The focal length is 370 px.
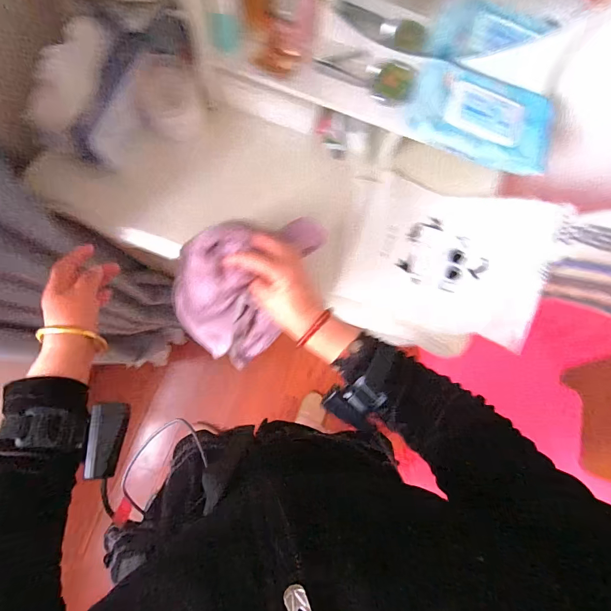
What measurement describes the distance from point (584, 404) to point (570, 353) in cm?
13.5

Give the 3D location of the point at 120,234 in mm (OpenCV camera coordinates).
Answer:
(-309, -118, 616)

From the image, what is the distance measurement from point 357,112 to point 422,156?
20.9 cm

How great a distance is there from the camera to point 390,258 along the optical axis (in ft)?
1.955

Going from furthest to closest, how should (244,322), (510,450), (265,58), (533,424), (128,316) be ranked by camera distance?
1. (533,424)
2. (128,316)
3. (265,58)
4. (244,322)
5. (510,450)

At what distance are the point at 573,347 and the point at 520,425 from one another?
299 millimetres

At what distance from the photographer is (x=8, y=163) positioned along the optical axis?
22.24 inches

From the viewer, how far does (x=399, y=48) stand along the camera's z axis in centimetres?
54.6

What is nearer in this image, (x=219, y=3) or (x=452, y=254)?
(x=219, y=3)

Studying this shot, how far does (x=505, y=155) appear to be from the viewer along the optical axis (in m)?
0.497

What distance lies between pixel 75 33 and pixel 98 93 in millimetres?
67

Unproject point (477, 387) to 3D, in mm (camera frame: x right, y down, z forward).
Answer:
(553, 264, 1184)

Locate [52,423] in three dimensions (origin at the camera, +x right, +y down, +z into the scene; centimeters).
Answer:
(-22.7, 10.6, 33.2)

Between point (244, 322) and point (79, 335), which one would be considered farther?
point (244, 322)

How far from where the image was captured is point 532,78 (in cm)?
71.3

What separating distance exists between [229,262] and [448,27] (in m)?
0.464

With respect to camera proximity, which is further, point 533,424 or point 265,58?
point 533,424

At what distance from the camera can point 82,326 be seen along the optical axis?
1.244 feet

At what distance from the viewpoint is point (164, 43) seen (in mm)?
524

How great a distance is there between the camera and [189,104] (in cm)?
58.5

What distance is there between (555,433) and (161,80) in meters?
1.234

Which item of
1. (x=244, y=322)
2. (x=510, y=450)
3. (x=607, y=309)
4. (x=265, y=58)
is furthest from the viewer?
(x=607, y=309)

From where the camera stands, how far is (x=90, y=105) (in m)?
0.507
